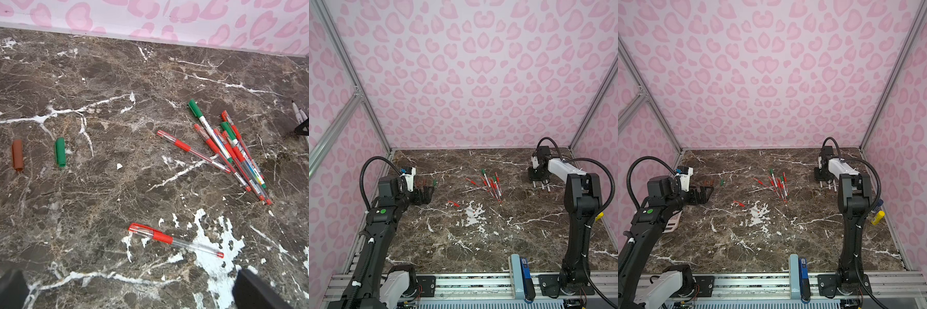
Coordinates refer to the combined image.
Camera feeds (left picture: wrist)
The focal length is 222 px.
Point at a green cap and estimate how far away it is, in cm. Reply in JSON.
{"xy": [60, 152], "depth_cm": 32.8}
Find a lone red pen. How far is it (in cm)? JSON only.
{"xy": [175, 240], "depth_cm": 31.8}
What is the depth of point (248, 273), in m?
0.09
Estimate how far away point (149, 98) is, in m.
0.44
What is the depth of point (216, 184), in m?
0.39
